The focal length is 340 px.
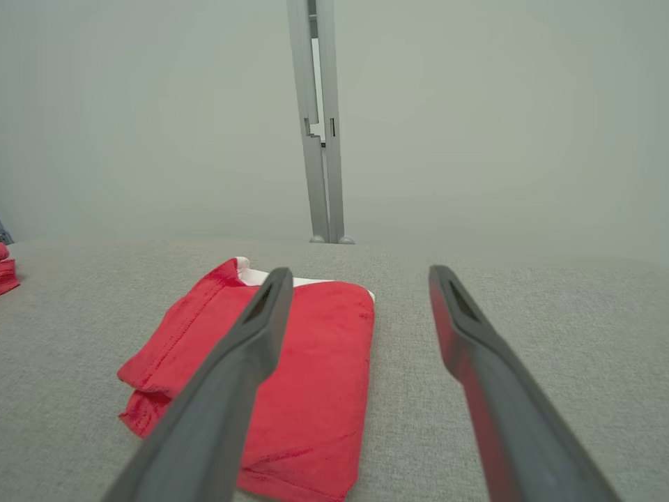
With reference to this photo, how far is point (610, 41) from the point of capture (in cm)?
53.2

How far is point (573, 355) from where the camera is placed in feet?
0.893

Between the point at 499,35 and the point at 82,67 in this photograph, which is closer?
the point at 499,35

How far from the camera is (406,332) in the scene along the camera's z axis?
1.000ft

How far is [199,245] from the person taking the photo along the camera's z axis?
1.651 ft

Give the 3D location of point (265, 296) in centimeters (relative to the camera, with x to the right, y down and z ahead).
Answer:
(-1.9, 1.3, 9.7)

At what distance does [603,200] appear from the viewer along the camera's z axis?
2.126ft

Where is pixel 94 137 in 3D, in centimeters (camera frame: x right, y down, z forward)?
(-56.8, -26.8, 81.6)

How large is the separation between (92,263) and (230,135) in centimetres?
39.7

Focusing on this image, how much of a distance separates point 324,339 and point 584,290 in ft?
0.961

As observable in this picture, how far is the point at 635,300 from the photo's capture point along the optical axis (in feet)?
1.105

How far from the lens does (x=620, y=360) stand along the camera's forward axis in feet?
0.871

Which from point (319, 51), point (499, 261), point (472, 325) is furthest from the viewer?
point (319, 51)

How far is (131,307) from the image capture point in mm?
365

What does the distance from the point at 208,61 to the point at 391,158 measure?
0.413m

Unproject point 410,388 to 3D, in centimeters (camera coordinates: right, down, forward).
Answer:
(5.6, 10.2, 25.3)

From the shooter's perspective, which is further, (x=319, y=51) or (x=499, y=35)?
(x=319, y=51)

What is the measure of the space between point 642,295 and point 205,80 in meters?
0.794

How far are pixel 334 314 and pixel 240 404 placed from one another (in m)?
0.212

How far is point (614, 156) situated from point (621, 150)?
0.013 meters

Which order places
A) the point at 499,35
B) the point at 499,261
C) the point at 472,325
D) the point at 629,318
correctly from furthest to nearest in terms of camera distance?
the point at 499,35
the point at 499,261
the point at 629,318
the point at 472,325

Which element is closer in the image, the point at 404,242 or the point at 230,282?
the point at 230,282

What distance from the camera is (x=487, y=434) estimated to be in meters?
0.065
